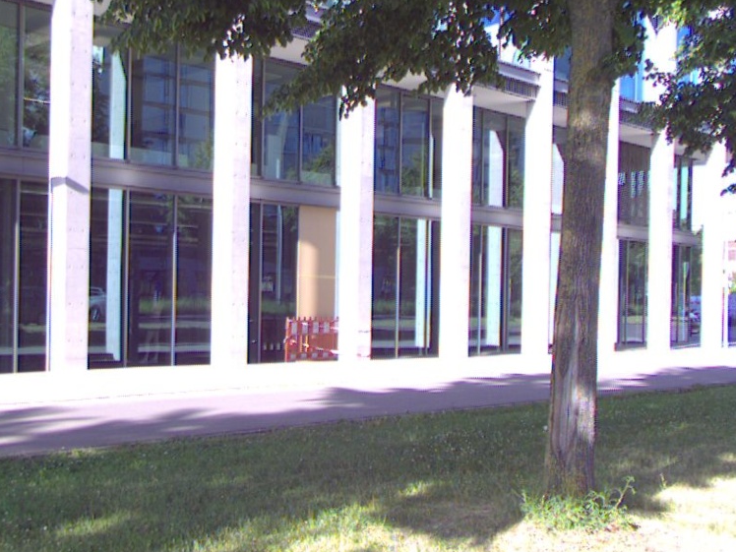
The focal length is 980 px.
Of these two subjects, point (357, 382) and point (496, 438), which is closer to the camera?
point (496, 438)

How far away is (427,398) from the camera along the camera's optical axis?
14.5m

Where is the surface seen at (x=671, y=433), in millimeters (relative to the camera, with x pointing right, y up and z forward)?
(3174, -1626, 11153)

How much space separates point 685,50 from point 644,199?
19.1m

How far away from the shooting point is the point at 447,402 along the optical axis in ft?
45.7

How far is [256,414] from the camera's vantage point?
38.1ft

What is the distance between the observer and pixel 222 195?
1873 cm

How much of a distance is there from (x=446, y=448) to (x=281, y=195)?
1333 centimetres

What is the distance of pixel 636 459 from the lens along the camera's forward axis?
9.32 metres

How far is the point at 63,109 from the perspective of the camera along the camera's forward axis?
15773 mm

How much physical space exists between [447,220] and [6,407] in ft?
49.3

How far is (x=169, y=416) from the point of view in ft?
36.8

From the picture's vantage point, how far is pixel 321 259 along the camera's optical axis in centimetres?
2341

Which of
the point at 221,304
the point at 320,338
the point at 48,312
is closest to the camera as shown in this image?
the point at 48,312

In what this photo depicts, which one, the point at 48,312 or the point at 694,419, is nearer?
the point at 694,419

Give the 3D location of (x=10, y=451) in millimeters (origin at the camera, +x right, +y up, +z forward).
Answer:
(-3234, -1535, 8454)

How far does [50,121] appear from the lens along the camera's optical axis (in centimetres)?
1587

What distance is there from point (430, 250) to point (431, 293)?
3016 millimetres

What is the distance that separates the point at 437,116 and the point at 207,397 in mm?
18050

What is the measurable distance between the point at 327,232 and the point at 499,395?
30.1ft

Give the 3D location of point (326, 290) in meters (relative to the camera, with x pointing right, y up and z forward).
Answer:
(-1.06, -0.34, 23.58)

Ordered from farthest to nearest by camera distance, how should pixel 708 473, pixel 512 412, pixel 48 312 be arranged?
pixel 48 312, pixel 512 412, pixel 708 473

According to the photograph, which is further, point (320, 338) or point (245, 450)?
point (320, 338)
